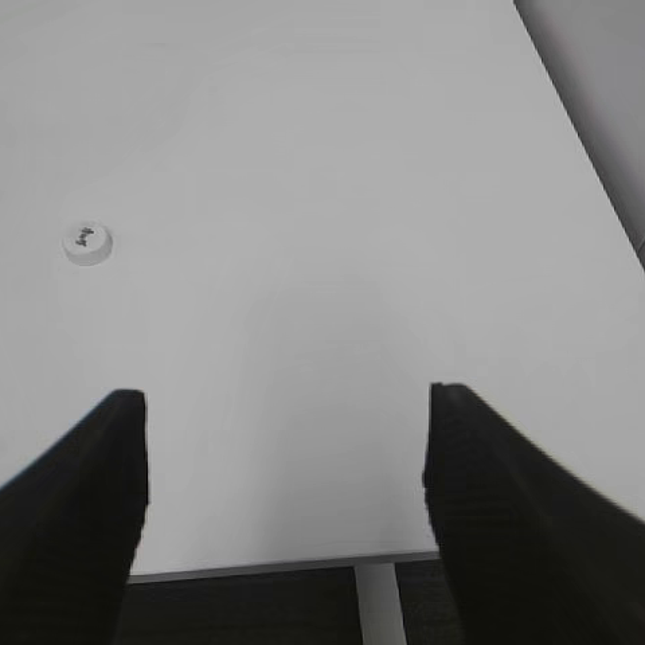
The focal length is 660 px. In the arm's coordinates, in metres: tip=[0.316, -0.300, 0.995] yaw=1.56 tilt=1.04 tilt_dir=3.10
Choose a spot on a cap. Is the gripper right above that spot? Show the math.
Cap: pixel (89, 242)
Where the gripper would land: (260, 640)
Error right in the picture ≈ -0.117 m
Error up in the picture ≈ 0.240 m
Picture right, in the arm's axes = (cos(yaw), sin(yaw)) = (cos(1.56), sin(1.56)) = (0.011, 1.000)
Picture up, in the arm's axes = (-sin(yaw), cos(yaw)) = (-1.000, 0.011)
Move = error right × picture right + error up × picture up = -0.117 × (0.011, 1.000) + 0.240 × (-1.000, 0.011) = (-0.241, -0.114) m
New position = tip + move = (0.316, -0.300) + (-0.241, -0.114) = (0.075, -0.414) m
Distance to move = √((-0.241)² + (-0.114)²) = 0.267 m
Lined up (within 0.02 m)? 0.267 ≥ 0.02, so no
